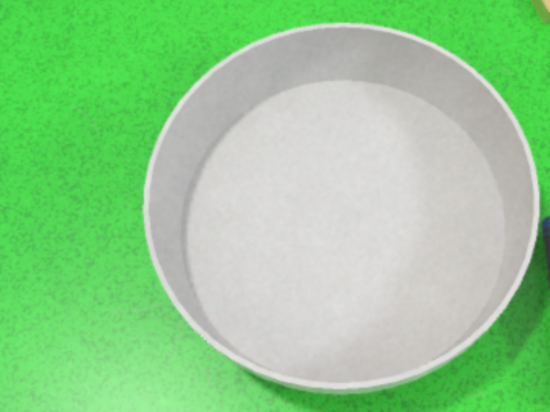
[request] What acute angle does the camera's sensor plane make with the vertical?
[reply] 67 deg
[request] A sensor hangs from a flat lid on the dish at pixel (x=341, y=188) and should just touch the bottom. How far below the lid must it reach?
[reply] 30 mm
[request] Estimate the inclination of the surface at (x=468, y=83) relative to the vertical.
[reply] 4 deg
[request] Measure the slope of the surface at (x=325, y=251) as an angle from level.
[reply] 0 deg
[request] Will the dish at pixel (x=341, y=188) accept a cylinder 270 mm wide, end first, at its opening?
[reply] no
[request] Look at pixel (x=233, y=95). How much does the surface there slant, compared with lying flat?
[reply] 78 deg
